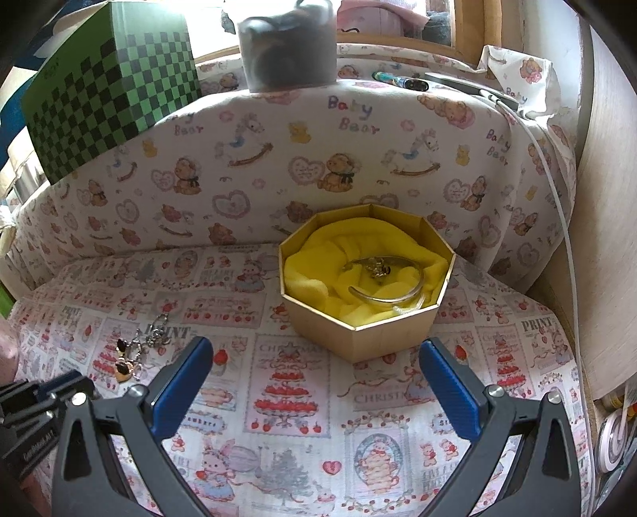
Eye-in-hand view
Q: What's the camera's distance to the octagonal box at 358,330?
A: Roughly 119 mm
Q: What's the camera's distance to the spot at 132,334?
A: Roughly 169 mm
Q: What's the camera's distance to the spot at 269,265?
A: Roughly 217 mm
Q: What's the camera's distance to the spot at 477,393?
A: Roughly 61 mm
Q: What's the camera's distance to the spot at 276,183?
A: Roughly 190 mm
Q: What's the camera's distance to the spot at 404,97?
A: Roughly 130 mm
